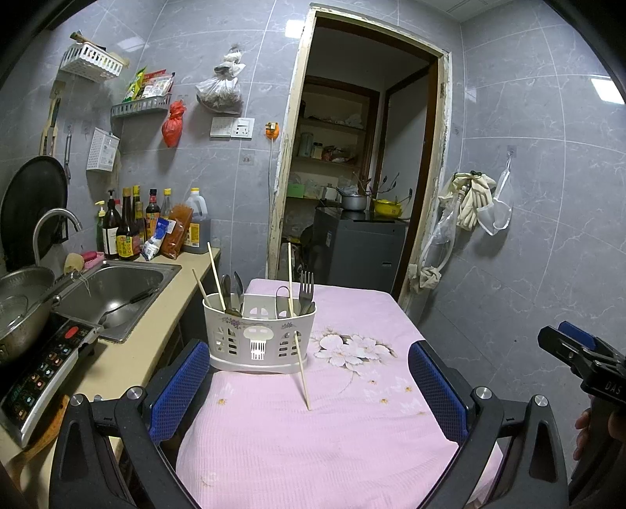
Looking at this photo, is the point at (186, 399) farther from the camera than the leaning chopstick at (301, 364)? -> No.
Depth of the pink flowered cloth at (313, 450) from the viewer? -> About 26.5 cm.
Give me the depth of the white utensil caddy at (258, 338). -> About 36.4 cm.
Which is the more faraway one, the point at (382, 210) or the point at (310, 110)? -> The point at (310, 110).
